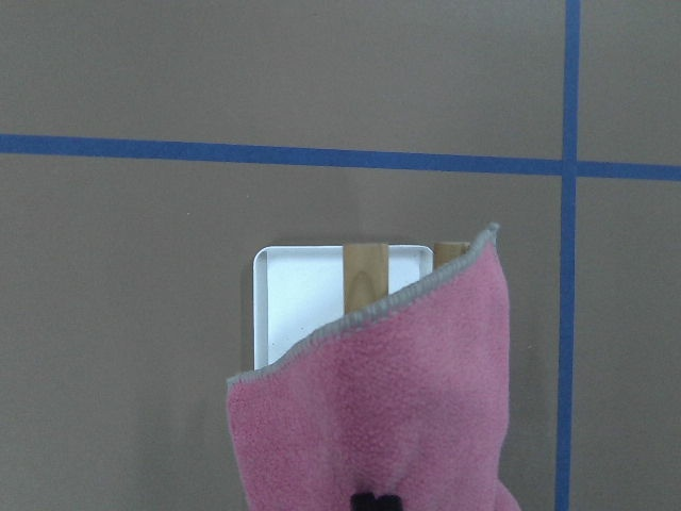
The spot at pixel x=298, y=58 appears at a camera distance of 28.5 centimeters.
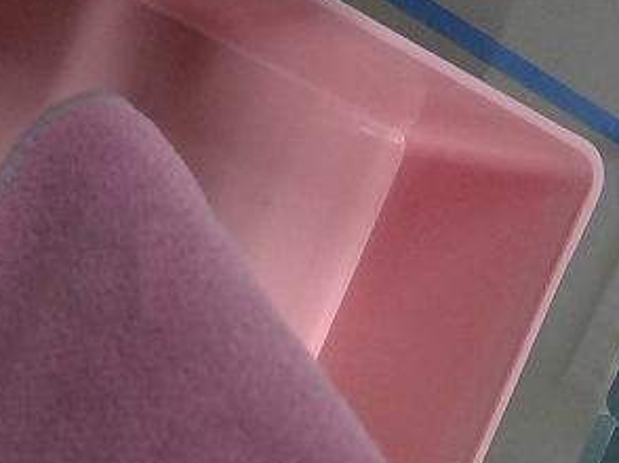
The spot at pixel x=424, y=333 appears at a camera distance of 36.7 centimeters.
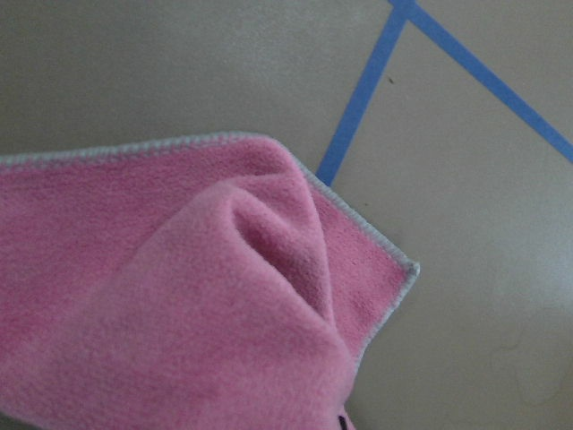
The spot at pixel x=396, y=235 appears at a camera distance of 21.6 centimeters.
